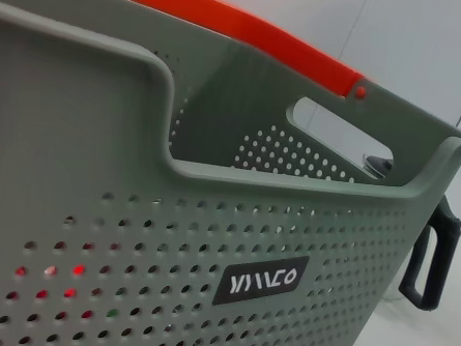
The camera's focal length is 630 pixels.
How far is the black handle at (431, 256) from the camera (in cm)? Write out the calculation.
Real size ≈ 9.8 cm
Endpoints: (415, 305), (448, 205)
Size in the image = √((448 - 415)² + (305 - 205)²) = 105 px
Distance from the camera = focal length · real size / size in the image = 630 · 9.8 / 105 = 58.8 cm
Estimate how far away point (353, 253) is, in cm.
35.8
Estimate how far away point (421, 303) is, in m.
0.590
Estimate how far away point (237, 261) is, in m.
0.282
